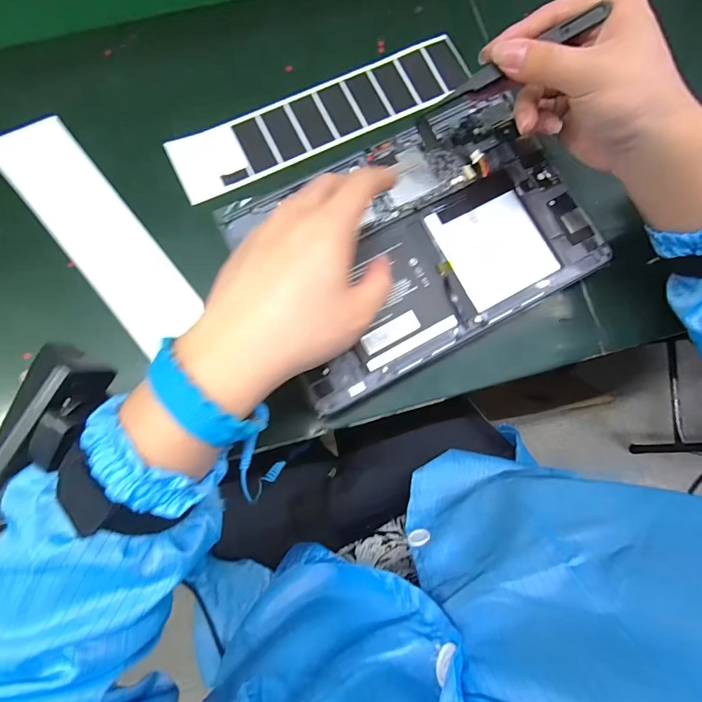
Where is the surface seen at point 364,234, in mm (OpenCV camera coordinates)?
(10, -89, 297)

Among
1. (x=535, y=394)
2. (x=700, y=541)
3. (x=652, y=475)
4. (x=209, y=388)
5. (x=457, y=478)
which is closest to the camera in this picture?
(x=209, y=388)

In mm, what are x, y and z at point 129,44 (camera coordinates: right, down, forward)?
(-196, -271, 343)

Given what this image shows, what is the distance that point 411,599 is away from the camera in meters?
0.26

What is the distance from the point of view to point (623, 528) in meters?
0.23

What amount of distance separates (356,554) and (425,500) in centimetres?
8.2

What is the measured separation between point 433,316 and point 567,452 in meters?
0.93

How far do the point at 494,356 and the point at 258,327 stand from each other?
0.21 m

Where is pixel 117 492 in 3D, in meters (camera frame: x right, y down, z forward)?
(-0.104, 0.063, 0.173)

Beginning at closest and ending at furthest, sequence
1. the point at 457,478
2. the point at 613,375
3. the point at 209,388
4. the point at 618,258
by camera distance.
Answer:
1. the point at 209,388
2. the point at 618,258
3. the point at 457,478
4. the point at 613,375

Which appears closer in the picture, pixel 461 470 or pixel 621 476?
pixel 461 470

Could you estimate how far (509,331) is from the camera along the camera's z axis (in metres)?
0.32

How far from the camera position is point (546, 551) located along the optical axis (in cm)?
24.2

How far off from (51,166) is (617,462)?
4.220 feet

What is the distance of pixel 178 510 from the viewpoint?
0.18 m

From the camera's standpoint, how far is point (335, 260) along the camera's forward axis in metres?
0.19

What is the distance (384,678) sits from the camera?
20.9 centimetres

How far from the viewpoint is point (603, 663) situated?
0.18 metres

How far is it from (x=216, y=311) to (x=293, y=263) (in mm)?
44

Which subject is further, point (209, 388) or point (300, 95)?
point (300, 95)

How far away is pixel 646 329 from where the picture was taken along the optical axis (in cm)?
31.7

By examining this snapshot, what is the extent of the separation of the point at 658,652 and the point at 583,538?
2.62 inches

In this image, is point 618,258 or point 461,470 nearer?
point 618,258
